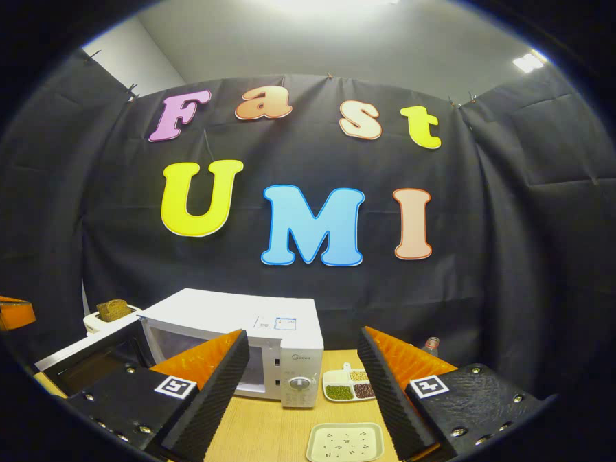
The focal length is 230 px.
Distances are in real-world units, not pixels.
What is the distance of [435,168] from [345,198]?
421 mm

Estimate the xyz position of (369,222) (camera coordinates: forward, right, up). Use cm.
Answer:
(71.0, 20.5, 3.2)

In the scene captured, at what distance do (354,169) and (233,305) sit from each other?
24.12 inches

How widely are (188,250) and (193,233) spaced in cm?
7.0

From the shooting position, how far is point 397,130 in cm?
74.2

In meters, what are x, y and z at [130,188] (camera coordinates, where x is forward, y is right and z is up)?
(0.630, -0.688, 0.200)

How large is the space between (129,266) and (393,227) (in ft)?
3.252

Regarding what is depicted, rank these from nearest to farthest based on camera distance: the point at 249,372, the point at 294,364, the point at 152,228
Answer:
the point at 294,364 < the point at 249,372 < the point at 152,228

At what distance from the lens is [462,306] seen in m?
0.664

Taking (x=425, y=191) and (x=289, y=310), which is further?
(x=425, y=191)

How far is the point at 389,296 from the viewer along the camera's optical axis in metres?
0.688

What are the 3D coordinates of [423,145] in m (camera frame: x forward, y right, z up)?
(0.742, 0.470, 0.400)

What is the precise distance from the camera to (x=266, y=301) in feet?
1.788

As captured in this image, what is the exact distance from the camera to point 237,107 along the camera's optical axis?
69.1cm

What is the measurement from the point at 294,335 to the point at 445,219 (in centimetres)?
71.4

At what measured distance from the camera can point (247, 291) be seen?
0.667 metres

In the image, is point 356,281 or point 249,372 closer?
point 249,372

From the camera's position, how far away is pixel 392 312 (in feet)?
2.229

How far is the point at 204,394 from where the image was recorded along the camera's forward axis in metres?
0.059

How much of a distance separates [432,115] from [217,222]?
3.426 feet

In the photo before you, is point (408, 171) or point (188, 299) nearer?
point (188, 299)

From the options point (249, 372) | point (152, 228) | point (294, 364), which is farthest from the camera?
point (152, 228)

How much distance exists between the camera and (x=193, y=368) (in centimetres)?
8.0
